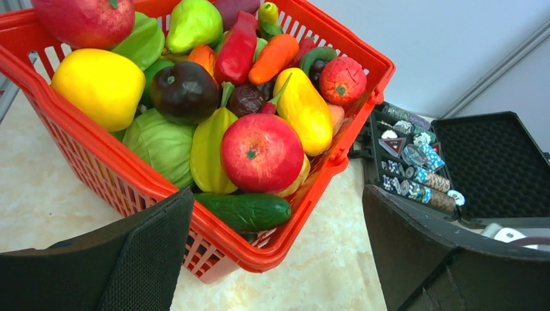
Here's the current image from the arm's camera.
Input: which way do i move the gripper sideways to get away from the basket at [140, 191]?
Output: Right.
Input: Where the basket at [140, 191] currently is, that's where the food at [184, 87] should go; what's the move in the camera's left/right, up/down and forward/back directions?
Output: Left: 0.5 inches, down: 3.5 inches and back: 2.3 inches.
